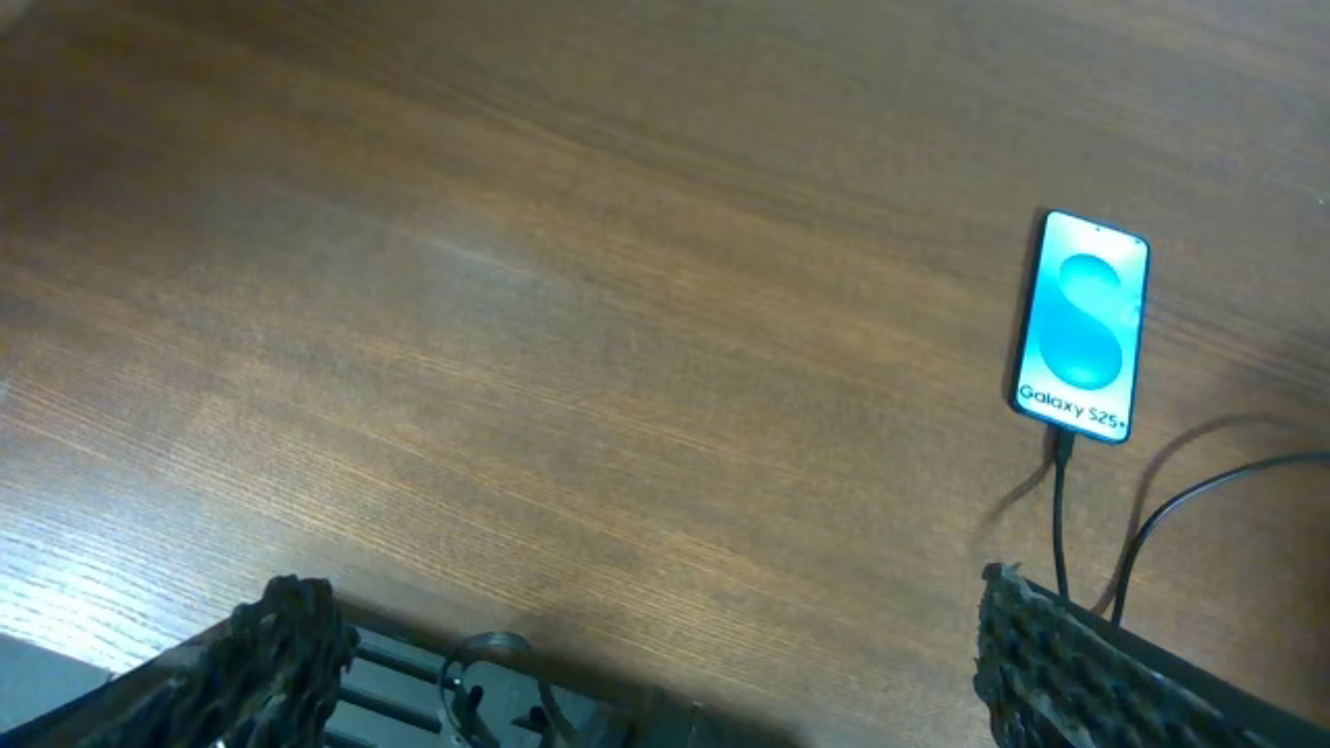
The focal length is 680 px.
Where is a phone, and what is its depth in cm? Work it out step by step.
Location: (1077, 354)
Endpoints: (1027, 315), (1139, 337)
Span in the image = sqrt((1139 - 1027)**2 + (337 - 315)**2) = 114 px
True span ~ 7.6 cm
Depth = focal length * true span / span in the image = 680 * 7.6 / 114 = 45.3 cm
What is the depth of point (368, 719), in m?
0.329
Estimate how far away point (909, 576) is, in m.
0.386
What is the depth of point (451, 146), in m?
0.450
